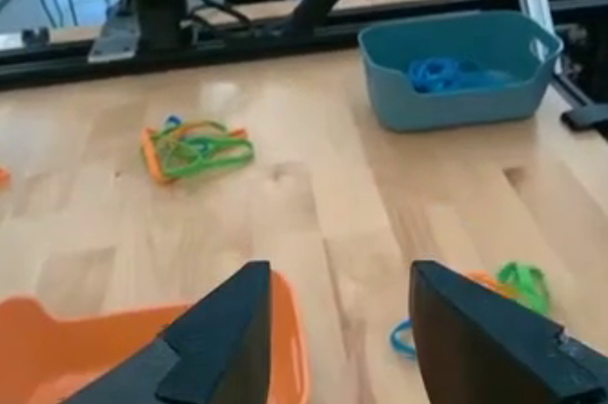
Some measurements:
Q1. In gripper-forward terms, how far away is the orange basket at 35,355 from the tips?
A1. 0.157 metres

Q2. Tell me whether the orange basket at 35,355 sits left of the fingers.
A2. Yes

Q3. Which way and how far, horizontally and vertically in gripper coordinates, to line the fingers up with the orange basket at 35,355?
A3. Left 0.140 metres, down 0.124 metres

